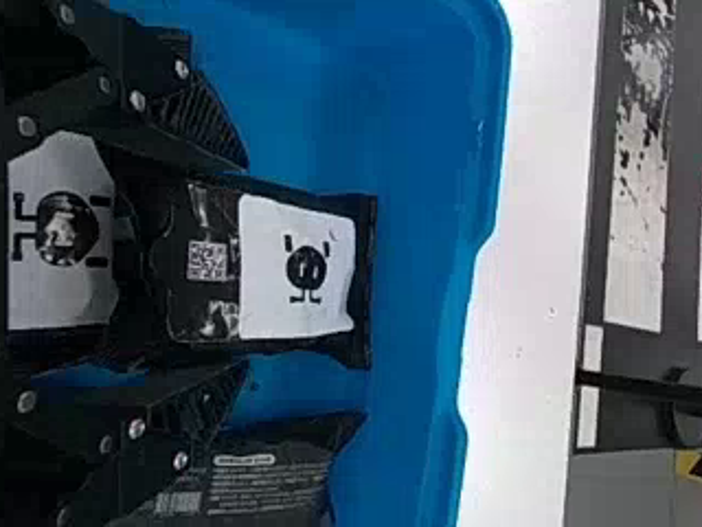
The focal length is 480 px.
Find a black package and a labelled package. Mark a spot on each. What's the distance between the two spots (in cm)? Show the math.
Black package: pixel (246, 253), depth ~ 17.6 cm
Labelled package: pixel (62, 185), depth ~ 14.0 cm
Offset in the image plane ~ 4.7 cm
Depth offset = 17.6 - 14.0 = 3.6 cm
Total distance = sqrt(offset in the image plane**2 + depth offset**2) = sqrt(4.7**2 + 3.6**2) = 5.9 cm
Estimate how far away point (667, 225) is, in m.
2.00
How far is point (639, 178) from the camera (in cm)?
188.9
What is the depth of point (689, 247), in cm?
210.7
